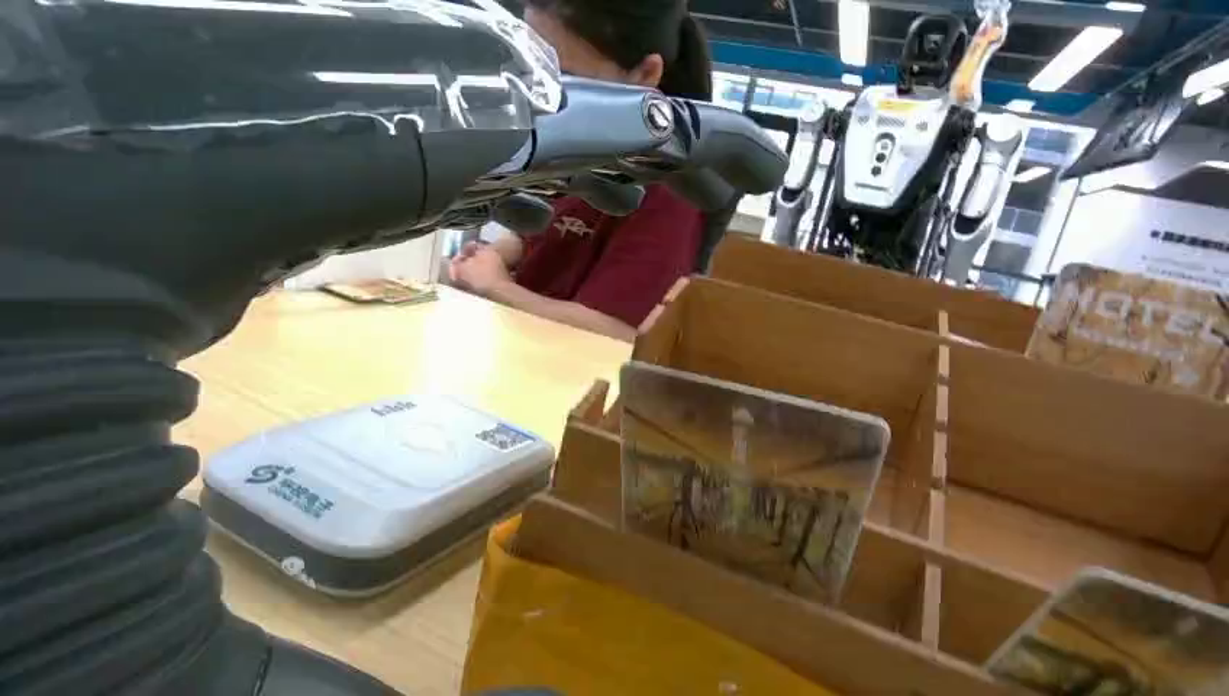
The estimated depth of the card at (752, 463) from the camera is 12.6cm.
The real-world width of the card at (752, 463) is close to 5.1cm.
